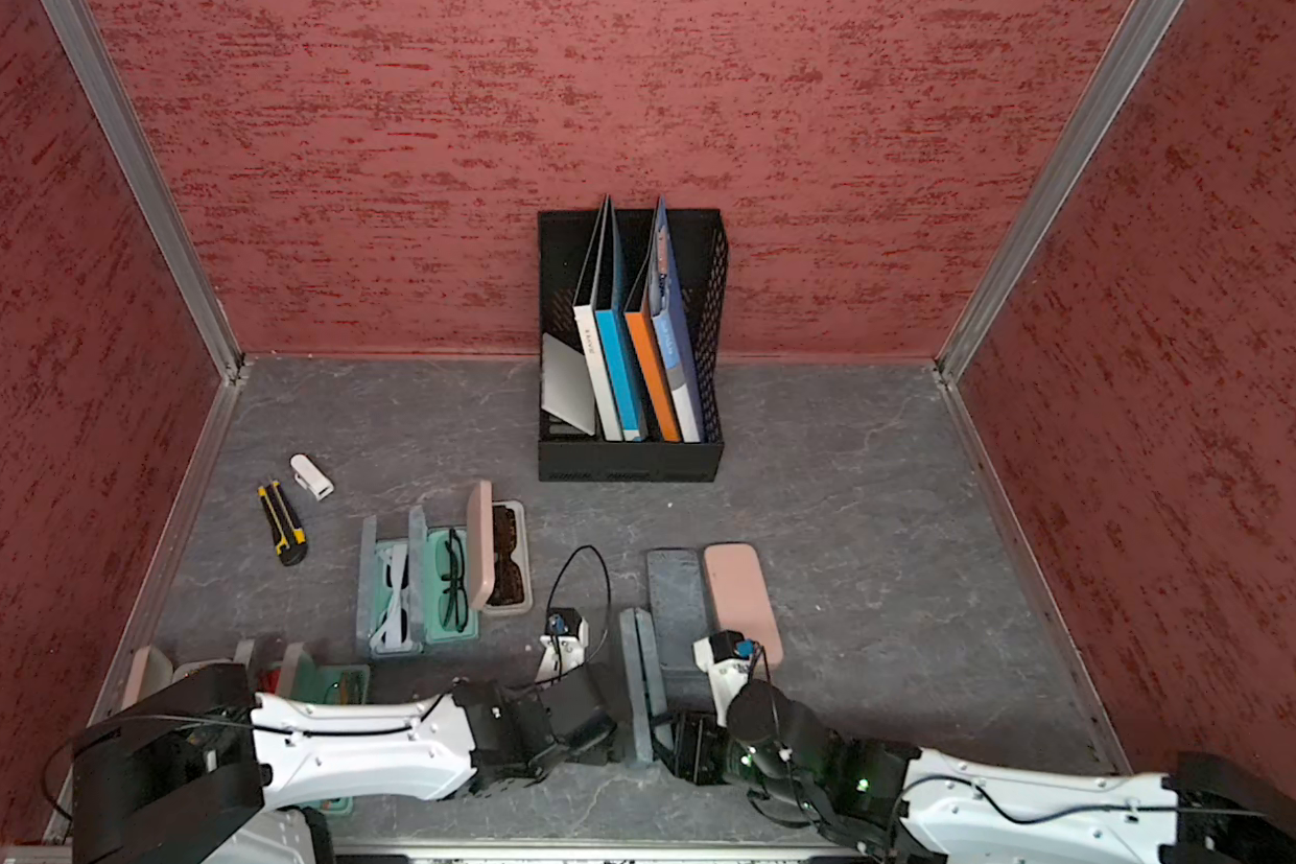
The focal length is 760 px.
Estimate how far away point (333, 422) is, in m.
1.15
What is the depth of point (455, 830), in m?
0.80
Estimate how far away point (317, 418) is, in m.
1.16
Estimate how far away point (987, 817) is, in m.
0.54
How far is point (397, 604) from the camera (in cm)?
93.2
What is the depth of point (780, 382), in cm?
121.1
